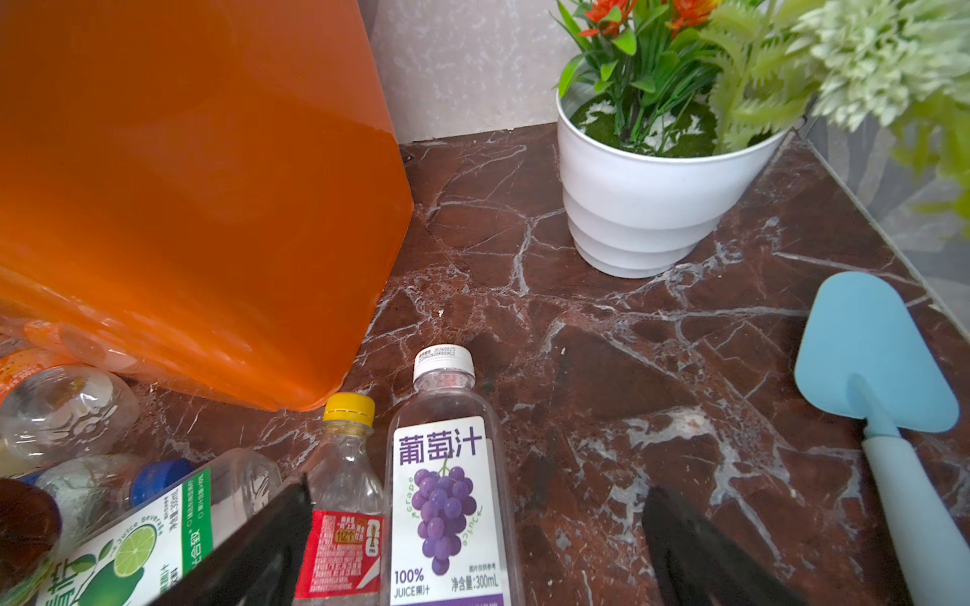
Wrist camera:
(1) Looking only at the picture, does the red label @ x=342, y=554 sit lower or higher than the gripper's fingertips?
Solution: lower
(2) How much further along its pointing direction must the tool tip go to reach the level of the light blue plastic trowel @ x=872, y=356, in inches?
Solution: 4.2 inches
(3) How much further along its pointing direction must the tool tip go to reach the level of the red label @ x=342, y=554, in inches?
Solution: 1.3 inches
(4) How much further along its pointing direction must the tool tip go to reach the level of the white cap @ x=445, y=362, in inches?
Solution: 4.5 inches
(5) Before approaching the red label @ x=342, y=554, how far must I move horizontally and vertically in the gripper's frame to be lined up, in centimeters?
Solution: 6.0 centimeters to the left, then 8.2 centimeters down
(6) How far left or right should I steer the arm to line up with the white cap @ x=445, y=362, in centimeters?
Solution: 1.5 centimeters to the left
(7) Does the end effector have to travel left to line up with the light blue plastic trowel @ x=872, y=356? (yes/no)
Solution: no
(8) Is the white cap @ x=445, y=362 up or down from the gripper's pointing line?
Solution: down
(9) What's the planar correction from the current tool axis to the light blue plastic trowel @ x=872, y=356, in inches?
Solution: 9.6 inches to the right, then 1.2 inches down
